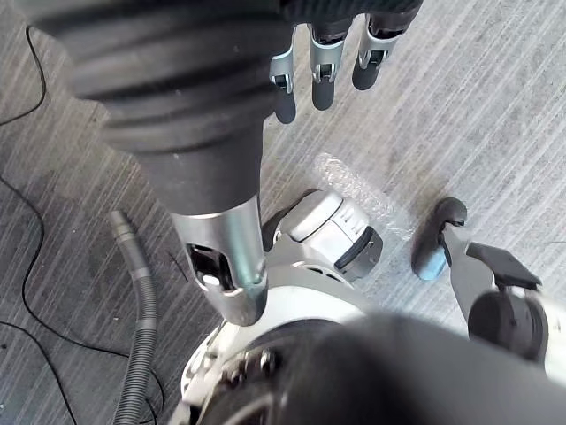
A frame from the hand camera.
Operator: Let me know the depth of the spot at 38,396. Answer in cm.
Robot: 69.9 centimetres
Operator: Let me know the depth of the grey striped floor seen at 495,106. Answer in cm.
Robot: 59.0 centimetres
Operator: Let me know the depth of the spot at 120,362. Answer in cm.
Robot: 68.4 centimetres
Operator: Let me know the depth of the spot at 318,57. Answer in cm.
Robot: 15.6 centimetres
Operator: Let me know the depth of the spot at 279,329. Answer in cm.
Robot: 14.6 centimetres
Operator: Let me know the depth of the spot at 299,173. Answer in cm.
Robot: 61.5 centimetres
